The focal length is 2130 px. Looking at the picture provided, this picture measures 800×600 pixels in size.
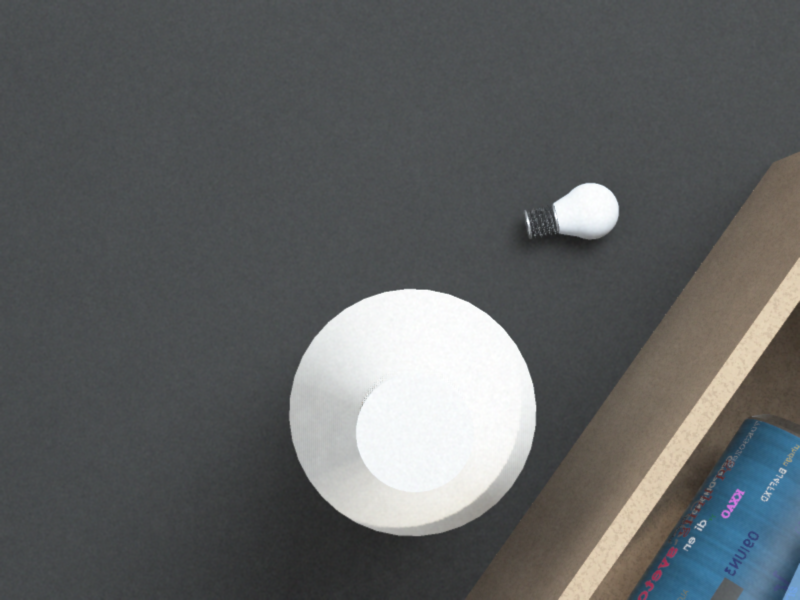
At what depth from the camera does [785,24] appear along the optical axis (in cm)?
84.2

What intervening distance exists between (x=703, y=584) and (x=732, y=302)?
11.0 centimetres

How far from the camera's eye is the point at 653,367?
0.768 metres

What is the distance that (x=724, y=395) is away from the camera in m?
0.621

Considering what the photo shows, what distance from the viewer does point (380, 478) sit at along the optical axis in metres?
0.540

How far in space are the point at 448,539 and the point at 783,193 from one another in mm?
198

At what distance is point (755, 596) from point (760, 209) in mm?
144

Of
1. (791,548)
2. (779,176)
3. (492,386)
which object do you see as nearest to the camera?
(492,386)

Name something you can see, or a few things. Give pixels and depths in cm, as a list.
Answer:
- bulb (576,214): 82.2 cm

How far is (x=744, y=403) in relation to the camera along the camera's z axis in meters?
0.838

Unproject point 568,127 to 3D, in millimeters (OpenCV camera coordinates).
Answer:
(67, -68, 842)

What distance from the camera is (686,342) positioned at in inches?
28.72

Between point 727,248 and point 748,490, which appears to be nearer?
point 748,490

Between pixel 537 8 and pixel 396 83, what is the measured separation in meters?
0.063

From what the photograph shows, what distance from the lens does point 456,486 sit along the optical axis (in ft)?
2.040

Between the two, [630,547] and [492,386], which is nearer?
[492,386]

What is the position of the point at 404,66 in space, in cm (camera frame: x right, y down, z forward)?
(0.2, -9.2, 84.2)

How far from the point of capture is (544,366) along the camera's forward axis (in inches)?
33.11
